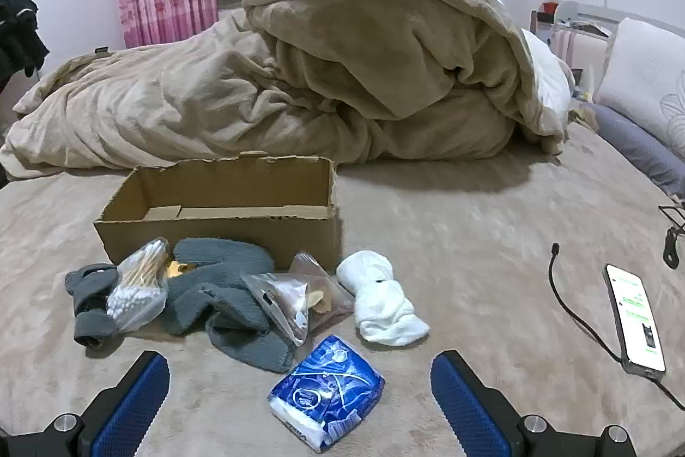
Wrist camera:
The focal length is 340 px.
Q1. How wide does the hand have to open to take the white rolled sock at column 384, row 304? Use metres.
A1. Best guess: 0.05 metres.

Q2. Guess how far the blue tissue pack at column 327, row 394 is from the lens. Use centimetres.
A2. I'd estimate 22 centimetres.

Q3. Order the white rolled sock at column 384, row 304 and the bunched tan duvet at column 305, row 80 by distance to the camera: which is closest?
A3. The white rolled sock, by the look of it.

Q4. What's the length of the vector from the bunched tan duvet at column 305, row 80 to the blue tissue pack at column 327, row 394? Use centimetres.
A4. Best guess: 42 centimetres.

